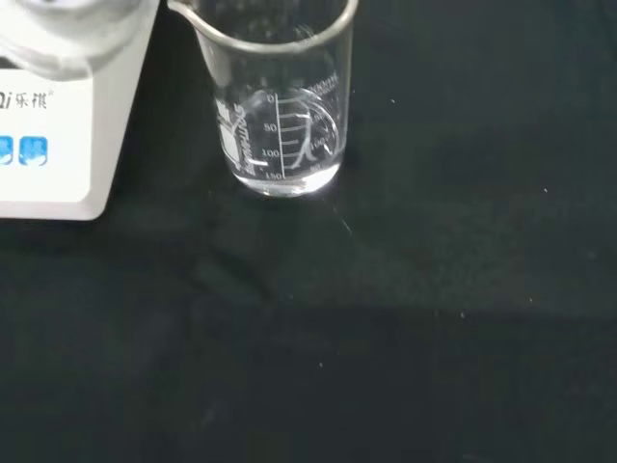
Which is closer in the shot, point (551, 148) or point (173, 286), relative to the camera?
point (173, 286)

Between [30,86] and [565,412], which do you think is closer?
[565,412]

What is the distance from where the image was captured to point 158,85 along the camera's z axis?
1.093 feet

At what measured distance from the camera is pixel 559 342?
254 mm

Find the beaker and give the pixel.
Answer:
(279, 95)

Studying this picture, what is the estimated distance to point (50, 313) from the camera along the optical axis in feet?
0.860

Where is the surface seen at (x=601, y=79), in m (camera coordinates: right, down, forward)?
(0.163, -0.086, 0.334)

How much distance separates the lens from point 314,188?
0.967 ft

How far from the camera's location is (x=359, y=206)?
0.953ft

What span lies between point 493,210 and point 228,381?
5.89 inches

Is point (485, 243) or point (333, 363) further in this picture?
point (485, 243)

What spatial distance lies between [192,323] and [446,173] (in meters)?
0.146

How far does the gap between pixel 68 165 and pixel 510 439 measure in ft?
0.731

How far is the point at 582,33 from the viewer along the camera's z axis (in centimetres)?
35.3

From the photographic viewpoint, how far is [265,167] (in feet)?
0.908

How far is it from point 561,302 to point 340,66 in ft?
0.466

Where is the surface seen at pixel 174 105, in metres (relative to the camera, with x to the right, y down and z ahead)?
(-0.076, -0.070, 0.325)

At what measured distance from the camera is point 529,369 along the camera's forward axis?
0.813ft
